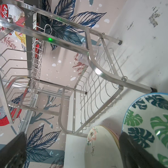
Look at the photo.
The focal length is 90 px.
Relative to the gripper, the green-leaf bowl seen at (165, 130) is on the right.
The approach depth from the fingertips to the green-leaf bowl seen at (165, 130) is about 27 mm.
